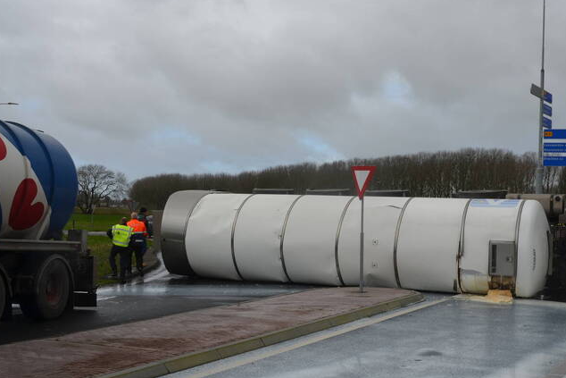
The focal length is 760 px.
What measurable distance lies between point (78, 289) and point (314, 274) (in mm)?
6086

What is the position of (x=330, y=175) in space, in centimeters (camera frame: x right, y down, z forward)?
(456, -126, 7201)

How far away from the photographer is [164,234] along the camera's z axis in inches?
774

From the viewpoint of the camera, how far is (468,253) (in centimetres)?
1580

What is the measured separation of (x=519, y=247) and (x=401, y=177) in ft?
149

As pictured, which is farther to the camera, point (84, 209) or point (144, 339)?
point (84, 209)

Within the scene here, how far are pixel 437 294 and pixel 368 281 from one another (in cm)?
162

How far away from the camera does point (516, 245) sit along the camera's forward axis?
15.4 meters

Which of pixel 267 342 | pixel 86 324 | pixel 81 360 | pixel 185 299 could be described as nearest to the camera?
pixel 81 360

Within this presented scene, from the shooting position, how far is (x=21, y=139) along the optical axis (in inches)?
470

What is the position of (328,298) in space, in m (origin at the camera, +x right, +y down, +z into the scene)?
(0.87, 2.05, 14.18)

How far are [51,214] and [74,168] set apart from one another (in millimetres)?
990

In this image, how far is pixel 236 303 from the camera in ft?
44.9

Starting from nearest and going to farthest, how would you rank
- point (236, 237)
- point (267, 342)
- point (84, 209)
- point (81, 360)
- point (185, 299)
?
point (81, 360) < point (267, 342) < point (185, 299) < point (236, 237) < point (84, 209)

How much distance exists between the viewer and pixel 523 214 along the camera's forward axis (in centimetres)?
1559

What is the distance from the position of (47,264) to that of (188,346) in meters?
4.09

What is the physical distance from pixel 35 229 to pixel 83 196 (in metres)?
67.4

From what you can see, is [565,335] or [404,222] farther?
[404,222]

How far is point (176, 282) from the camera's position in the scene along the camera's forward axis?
19.1m

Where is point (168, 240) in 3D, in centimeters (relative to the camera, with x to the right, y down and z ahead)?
(-293, 133, 1958)

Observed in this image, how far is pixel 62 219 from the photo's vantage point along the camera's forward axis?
13.1 m

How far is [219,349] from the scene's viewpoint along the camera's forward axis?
28.8 ft

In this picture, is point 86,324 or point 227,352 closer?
point 227,352
